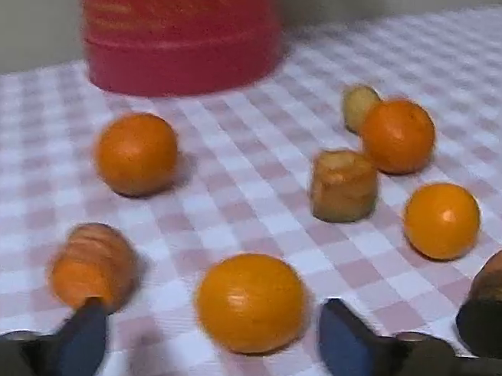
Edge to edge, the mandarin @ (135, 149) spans 39 mm.
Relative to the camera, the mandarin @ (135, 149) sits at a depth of 260 mm.
